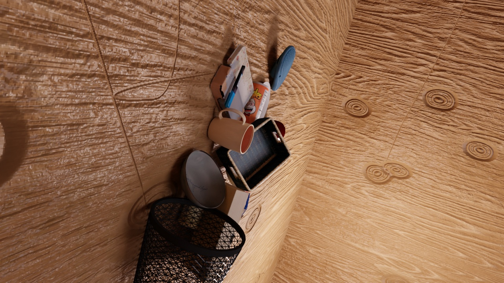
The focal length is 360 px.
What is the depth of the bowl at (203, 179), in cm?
88.4
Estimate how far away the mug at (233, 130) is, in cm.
94.8
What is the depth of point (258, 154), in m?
1.02
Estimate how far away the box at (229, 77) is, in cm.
98.3
